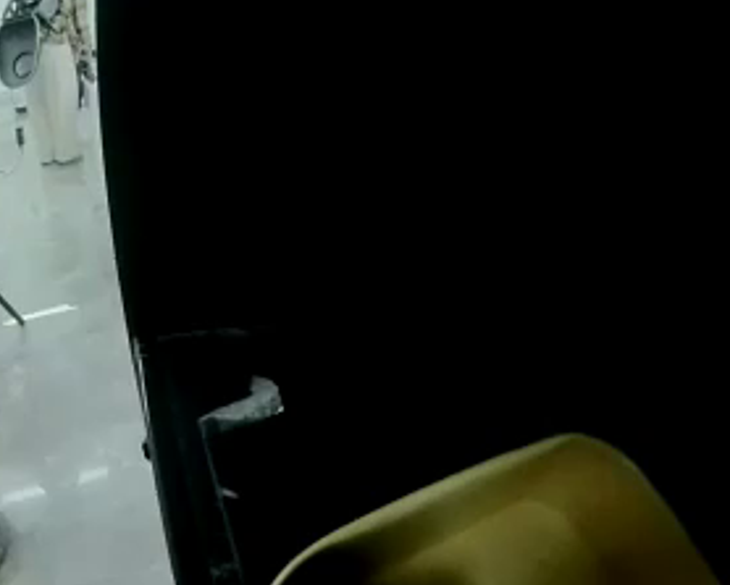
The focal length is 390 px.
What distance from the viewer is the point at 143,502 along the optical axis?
2.276 feet

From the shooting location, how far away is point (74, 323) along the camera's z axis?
3.676 ft

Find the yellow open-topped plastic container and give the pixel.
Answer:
(542, 570)

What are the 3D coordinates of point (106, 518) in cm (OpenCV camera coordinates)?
(-55.5, 46.0, 63.6)

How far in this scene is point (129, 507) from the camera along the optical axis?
0.67 meters

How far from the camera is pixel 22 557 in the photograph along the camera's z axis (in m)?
0.50

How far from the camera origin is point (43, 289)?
1237mm

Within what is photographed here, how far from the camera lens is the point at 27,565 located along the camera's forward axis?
1.605 ft

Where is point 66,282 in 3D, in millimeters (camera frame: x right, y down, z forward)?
(-1122, -110, 1300)

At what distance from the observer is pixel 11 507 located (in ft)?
1.90

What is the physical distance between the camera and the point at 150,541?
2.044 ft
